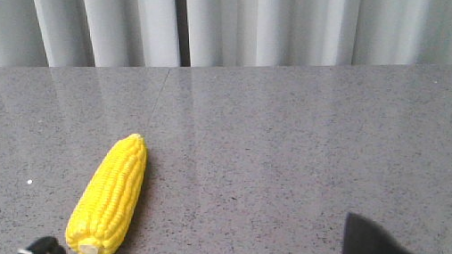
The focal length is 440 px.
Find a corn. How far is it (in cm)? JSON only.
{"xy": [101, 217], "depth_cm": 37.6}
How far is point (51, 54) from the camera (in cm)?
78.6
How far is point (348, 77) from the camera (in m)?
0.701
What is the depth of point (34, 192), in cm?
47.8
